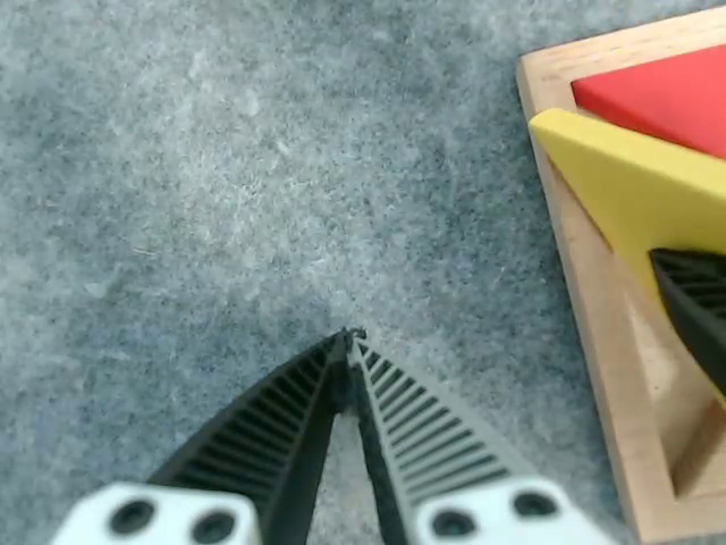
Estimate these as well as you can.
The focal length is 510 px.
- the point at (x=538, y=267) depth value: 5 inches
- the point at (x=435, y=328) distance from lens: 5 inches
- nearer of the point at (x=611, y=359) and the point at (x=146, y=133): the point at (x=611, y=359)
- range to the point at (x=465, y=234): 5 inches
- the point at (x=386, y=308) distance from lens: 5 inches
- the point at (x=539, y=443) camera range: 5 inches
